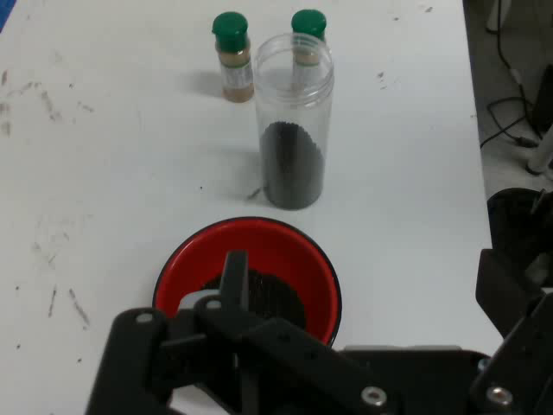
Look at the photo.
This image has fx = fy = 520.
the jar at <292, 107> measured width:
6.0 cm
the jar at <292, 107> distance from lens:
40.4 cm
